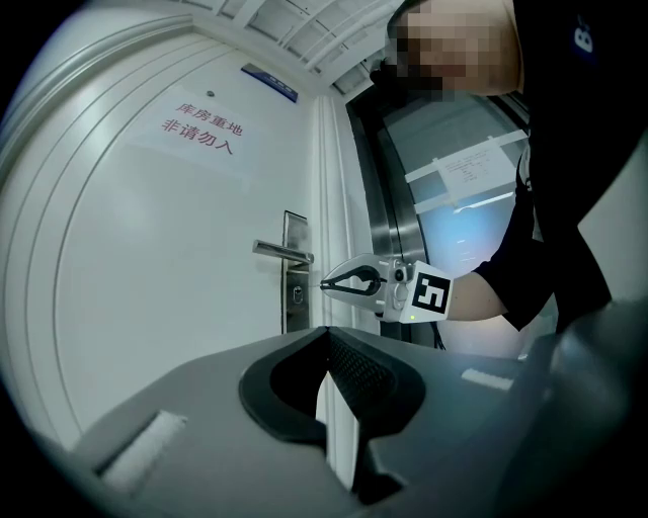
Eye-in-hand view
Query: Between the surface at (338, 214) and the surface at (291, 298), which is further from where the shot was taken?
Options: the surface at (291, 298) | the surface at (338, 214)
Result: the surface at (338, 214)
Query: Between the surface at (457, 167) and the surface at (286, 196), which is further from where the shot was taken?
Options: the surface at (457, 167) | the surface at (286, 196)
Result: the surface at (457, 167)
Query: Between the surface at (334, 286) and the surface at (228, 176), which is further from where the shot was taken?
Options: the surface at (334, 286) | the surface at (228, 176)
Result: the surface at (228, 176)
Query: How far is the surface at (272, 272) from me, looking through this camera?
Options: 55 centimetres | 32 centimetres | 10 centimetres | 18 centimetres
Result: 32 centimetres
